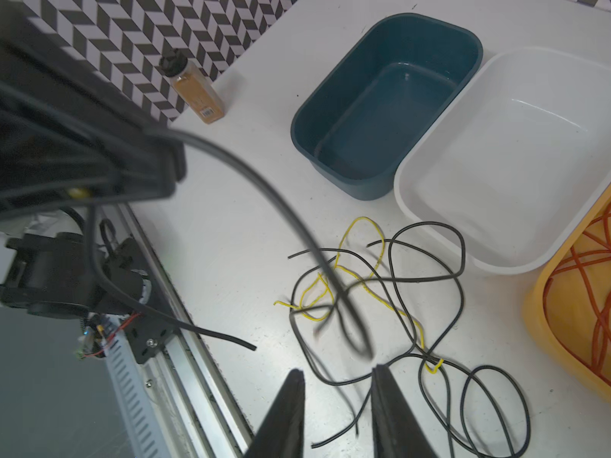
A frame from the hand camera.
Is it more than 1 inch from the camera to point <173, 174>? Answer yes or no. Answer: Yes
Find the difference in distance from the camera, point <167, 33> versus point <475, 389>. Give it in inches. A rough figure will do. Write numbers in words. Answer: Eleven inches
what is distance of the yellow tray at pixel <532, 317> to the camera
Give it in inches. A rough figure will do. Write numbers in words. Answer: Eight inches
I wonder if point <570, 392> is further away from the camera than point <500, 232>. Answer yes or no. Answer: No
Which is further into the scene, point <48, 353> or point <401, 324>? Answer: Point <48, 353>
